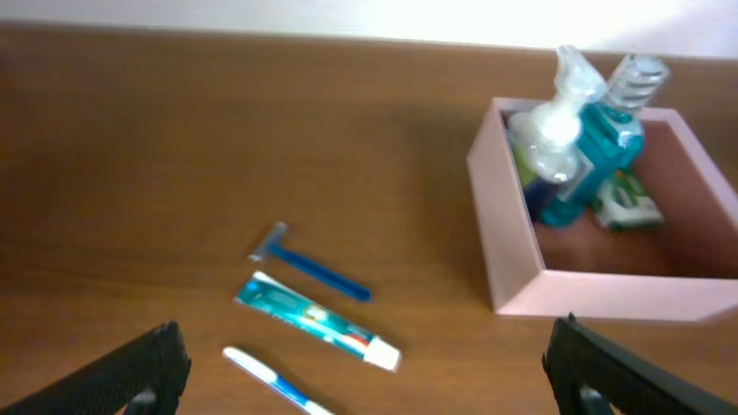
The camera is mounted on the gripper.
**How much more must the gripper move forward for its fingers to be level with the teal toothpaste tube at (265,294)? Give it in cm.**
Looks like 19.0cm.

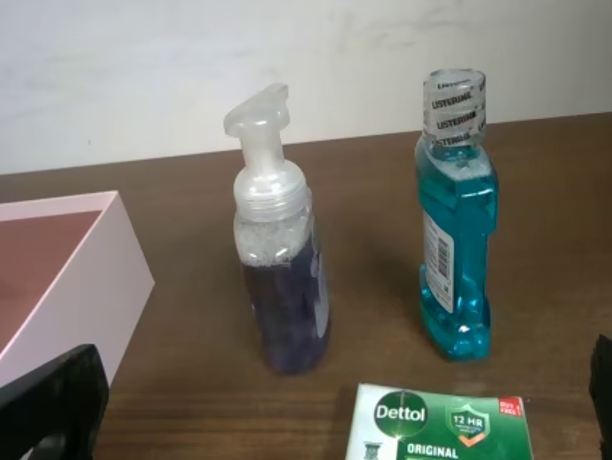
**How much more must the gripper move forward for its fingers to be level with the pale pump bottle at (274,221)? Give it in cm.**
Looks like 15.3cm.

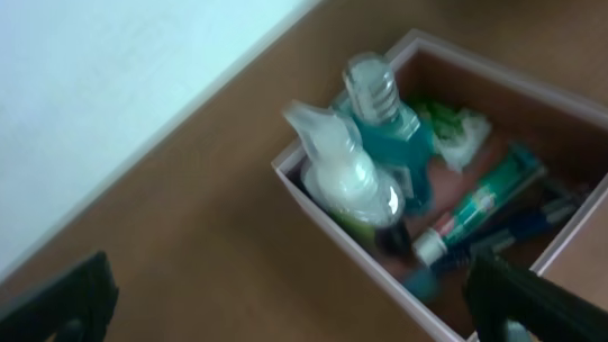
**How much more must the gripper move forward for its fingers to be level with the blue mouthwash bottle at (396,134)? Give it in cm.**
Looks like 16.2cm.

